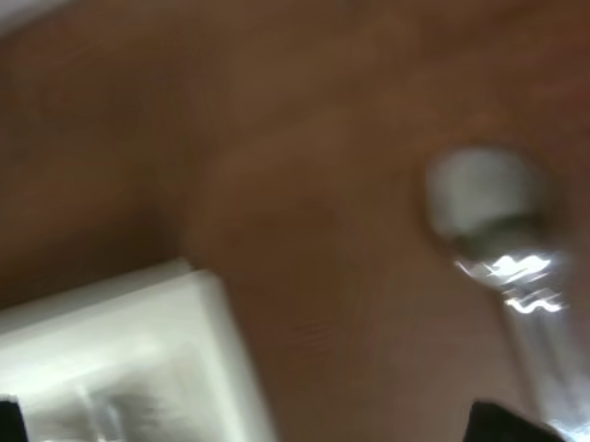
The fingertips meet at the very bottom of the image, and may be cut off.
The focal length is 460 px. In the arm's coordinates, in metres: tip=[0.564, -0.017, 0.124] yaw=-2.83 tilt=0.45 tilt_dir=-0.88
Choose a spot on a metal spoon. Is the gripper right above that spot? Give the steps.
Metal spoon: pixel (488, 204)
Spot straight below the gripper: (288, 323)
Offset right in the picture ≈ 0.087 m
Offset up in the picture ≈ 0.056 m
Picture right, in the arm's axes = (cos(yaw), sin(yaw)) = (cos(-2.83), sin(-2.83)) = (-0.952, -0.307)
Picture up, in the arm's axes = (-sin(yaw), cos(yaw)) = (0.307, -0.952)
Move = offset right × picture right + offset up × picture up = 0.087 × (-0.952, -0.307) + 0.056 × (0.307, -0.952) = (-0.066, -0.080) m
Goal = tip + move = (0.564, -0.017) + (-0.066, -0.080) = (0.498, -0.097) m
Distance to move = √((-0.066)² + (-0.080)²) = 0.104 m
Lined up (within 0.02 m)? 0.104 ≥ 0.02, so no
